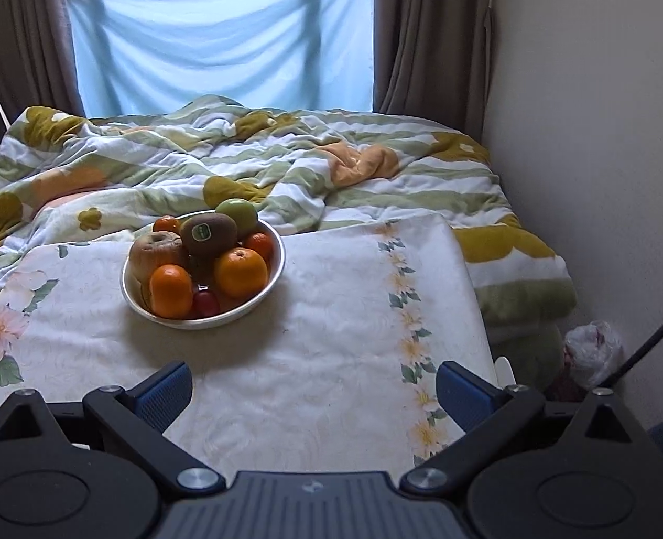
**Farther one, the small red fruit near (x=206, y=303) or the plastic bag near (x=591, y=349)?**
the plastic bag

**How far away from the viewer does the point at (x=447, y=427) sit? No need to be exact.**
32 cm

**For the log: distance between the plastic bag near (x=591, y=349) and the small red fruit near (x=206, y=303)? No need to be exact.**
76 cm

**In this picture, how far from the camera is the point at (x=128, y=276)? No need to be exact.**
41 cm

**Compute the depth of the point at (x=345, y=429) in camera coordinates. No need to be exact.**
32 cm

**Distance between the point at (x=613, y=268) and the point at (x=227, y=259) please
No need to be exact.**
79 cm

